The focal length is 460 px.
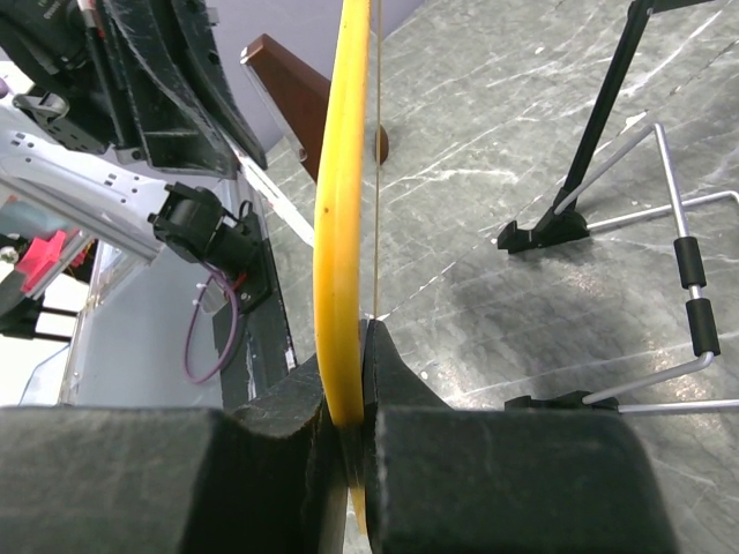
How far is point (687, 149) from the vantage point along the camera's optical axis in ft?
1.185

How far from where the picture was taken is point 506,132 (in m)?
0.494

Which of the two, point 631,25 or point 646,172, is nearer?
point 631,25

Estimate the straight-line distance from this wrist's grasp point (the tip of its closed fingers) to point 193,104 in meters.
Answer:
0.185

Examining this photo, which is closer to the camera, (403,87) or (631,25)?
(631,25)

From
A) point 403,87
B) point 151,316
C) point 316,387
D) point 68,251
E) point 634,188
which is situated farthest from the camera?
point 68,251

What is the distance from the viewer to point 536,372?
350 mm

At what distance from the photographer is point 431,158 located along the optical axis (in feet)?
1.801

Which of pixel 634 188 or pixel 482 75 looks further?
pixel 482 75

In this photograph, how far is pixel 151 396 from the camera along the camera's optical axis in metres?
0.674

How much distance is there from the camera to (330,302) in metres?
0.072

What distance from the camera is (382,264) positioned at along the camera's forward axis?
51.1 centimetres

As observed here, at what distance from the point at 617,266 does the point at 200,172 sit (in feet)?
1.014

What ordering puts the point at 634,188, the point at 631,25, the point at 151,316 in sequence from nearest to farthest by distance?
the point at 631,25 → the point at 634,188 → the point at 151,316

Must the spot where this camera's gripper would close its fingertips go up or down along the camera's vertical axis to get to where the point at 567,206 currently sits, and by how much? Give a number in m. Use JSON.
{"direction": "up", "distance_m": 0.073}

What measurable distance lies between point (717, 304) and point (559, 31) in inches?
14.73

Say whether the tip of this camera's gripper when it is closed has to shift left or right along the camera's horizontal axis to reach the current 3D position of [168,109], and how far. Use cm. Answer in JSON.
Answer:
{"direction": "left", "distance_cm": 12.5}

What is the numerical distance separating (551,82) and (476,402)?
351 millimetres

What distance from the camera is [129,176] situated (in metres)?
0.564

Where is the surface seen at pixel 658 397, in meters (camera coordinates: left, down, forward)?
(-0.183, 0.080, 0.293)

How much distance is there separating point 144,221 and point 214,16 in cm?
35.0

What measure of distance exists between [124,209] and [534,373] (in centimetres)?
50.8

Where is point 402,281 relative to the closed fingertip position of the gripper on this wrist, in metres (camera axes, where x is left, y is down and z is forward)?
(-0.030, -0.012, 0.332)

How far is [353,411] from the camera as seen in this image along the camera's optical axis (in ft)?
0.274

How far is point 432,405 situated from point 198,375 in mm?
612

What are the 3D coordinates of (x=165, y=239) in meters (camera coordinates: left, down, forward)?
(0.271, -0.045, 0.575)

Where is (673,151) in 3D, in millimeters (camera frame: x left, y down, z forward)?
(-241, -100, 367)
